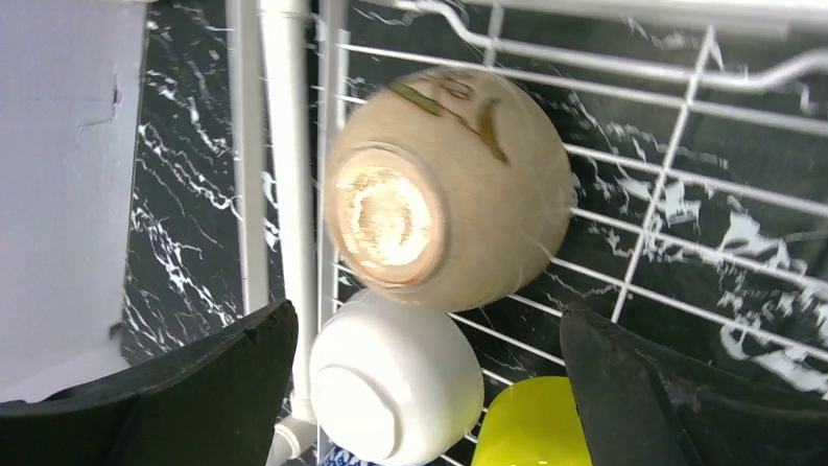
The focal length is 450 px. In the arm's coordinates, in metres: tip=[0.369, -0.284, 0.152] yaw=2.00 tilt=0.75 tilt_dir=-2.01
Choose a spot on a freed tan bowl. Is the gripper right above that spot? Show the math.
Freed tan bowl: at (449, 188)
Where the gripper would land: (471, 277)
Offset right in the picture ≈ -0.009 m
Offset up in the picture ≈ 0.035 m
Picture right, in the arm's axes = (cos(yaw), sin(yaw)) = (cos(2.00), sin(2.00)) = (-0.416, 0.909)
Picture up, in the arm's axes = (-sin(yaw), cos(yaw)) = (-0.909, -0.416)
Move = offset right × picture right + offset up × picture up = -0.009 × (-0.416, 0.909) + 0.035 × (-0.909, -0.416) = (-0.028, -0.023) m
Target = tip + move = (0.369, -0.284) + (-0.028, -0.023) = (0.341, -0.307) m
Length of the move = √((-0.028)² + (-0.023)²) = 0.036 m
Lined up (within 0.02 m)? 0.036 ≥ 0.02, so no
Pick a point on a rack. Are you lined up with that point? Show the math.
Rack: at (731, 105)
Where the gripper would land: (471, 277)
Offset right in the picture ≈ 0.077 m
Offset up in the picture ≈ 0.066 m
Picture right, in the arm's axes = (cos(yaw), sin(yaw)) = (cos(2.00), sin(2.00)) = (-0.416, 0.909)
Picture up, in the arm's axes = (-sin(yaw), cos(yaw)) = (-0.909, -0.416)
Move = offset right × picture right + offset up × picture up = 0.077 × (-0.416, 0.909) + 0.066 × (-0.909, -0.416) = (-0.092, 0.043) m
Target = tip + move = (0.369, -0.284) + (-0.092, 0.043) = (0.277, -0.241) m
Length of the move = √((-0.092)² + 0.043²) = 0.102 m
Lined up (within 0.02 m)? 0.102 ≥ 0.02, so no
